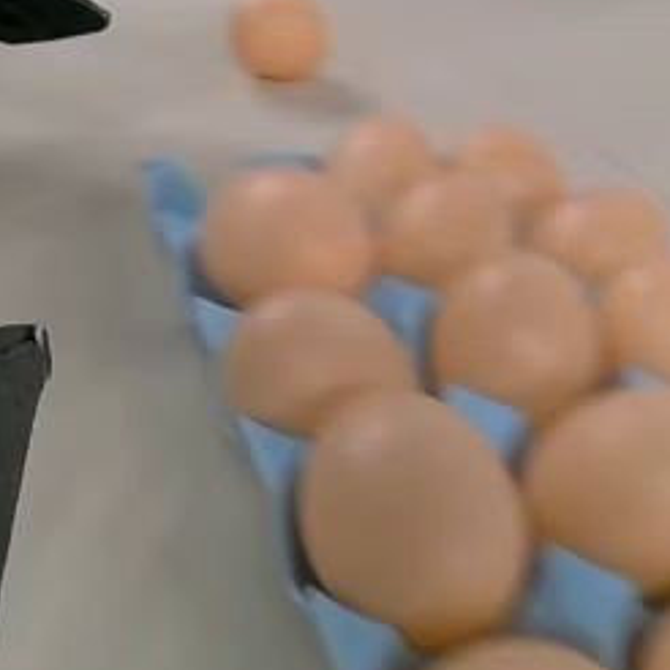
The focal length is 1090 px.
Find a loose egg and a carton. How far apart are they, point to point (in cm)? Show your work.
Loose egg: at (281, 36), depth ≈ 47.3 cm
Carton: at (178, 205), depth ≈ 32.2 cm
Difference across the image ≈ 8.5 cm
Depth difference = 47.3 − 32.2 = 15.1 cm
Total distance = √(difference across the image² + depth difference²) = √(8.5² + 15.1²) = 17.3 cm
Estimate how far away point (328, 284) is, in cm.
27.6
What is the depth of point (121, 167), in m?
0.398
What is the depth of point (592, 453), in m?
0.225
